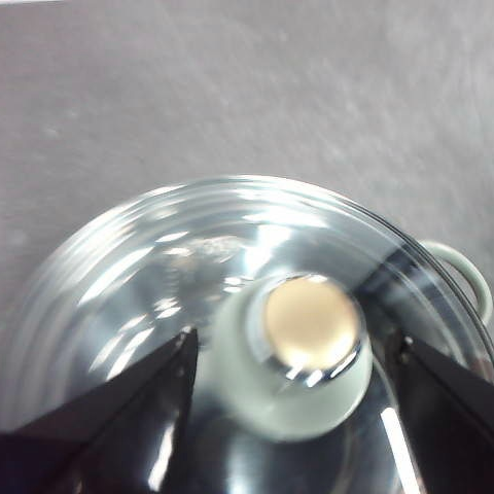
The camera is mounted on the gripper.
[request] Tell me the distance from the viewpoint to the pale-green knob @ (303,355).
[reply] Measured from the camera, the pale-green knob @ (303,355) is 17.4 cm away.
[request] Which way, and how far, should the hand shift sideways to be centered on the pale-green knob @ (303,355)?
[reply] In the left-right direction, the pale-green knob @ (303,355) is displaced from the claw by 0.4 cm to the right.
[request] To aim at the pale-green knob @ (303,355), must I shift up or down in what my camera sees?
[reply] In the wrist camera image, pointing straight at the pale-green knob @ (303,355) requires the gripper to move down.
